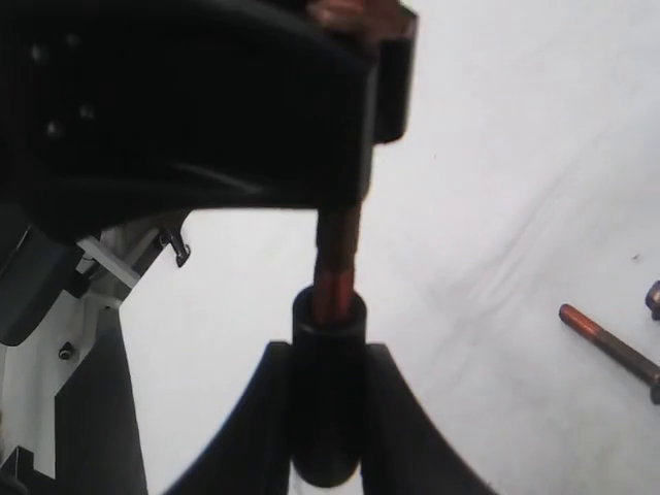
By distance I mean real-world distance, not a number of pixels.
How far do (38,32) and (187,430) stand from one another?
1.287ft

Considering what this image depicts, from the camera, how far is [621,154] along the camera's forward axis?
0.875 ft

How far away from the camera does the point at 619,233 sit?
0.25 meters

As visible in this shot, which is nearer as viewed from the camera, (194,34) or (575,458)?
(194,34)

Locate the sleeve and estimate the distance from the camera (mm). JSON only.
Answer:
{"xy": [328, 397], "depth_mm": 100}

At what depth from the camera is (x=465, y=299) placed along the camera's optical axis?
0.29 m

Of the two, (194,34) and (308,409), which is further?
(308,409)

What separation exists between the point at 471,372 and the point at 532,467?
0.173 ft

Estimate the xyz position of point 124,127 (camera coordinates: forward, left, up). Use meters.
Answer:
(0.078, 0.032, 0.015)

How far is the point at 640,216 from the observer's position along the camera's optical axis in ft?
0.80

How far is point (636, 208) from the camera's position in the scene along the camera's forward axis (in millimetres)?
247

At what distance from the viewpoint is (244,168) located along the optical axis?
0.08 meters

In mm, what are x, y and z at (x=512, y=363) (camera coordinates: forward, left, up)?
(256, -88, -69)

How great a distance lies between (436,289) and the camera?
30.5 centimetres

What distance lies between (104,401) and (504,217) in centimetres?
40.7

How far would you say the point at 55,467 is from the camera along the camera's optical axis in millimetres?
481

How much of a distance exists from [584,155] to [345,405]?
0.24 m

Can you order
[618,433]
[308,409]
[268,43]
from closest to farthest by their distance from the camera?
[268,43] → [308,409] → [618,433]
